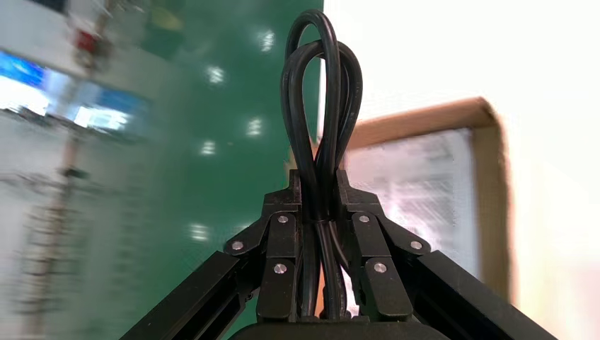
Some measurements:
(1) Where in the image do you see an open brown cardboard box, and how far from the camera (in centimeters)?
Solution: (490, 199), 27 centimeters
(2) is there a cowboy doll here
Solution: no
(3) Tell me how far it is between point (536, 263) and point (371, 213). Roughly is fine.
Solution: 20 centimeters
